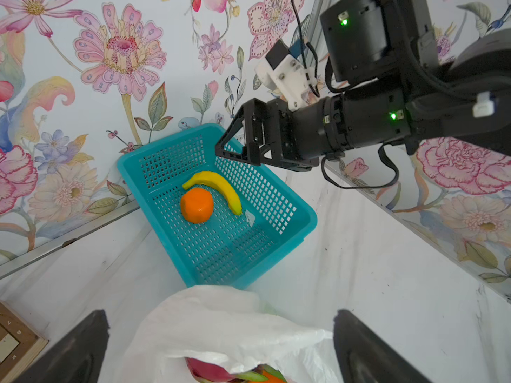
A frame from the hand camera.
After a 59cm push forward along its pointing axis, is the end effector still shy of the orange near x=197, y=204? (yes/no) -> No.
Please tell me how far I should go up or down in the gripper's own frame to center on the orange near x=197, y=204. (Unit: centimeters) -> The gripper should go 16.0cm down.
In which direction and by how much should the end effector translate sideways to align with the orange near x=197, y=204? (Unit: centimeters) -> For the orange near x=197, y=204: 4.5cm left.
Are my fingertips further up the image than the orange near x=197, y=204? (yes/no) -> No.
